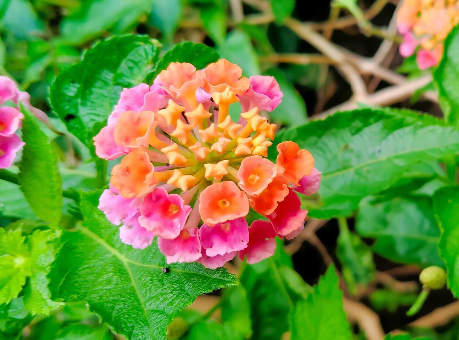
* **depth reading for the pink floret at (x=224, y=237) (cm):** 8.9
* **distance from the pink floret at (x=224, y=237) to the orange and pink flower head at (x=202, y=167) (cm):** 1.2
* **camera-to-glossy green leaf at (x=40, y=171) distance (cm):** 9.8
